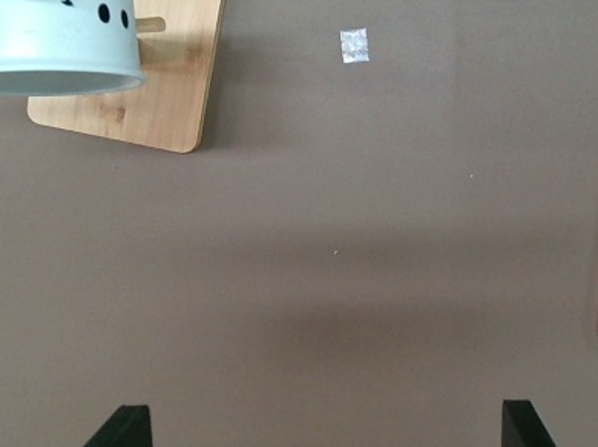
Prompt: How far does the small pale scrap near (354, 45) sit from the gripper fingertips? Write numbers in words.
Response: Forty-three centimetres.

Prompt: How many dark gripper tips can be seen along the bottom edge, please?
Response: Two

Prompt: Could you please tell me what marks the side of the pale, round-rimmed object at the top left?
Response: Dark round spots

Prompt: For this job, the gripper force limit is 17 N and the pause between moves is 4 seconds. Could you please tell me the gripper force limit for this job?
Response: 17 N

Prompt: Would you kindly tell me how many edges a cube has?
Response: Twelve edges

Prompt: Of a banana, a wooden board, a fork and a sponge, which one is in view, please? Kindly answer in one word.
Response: Board

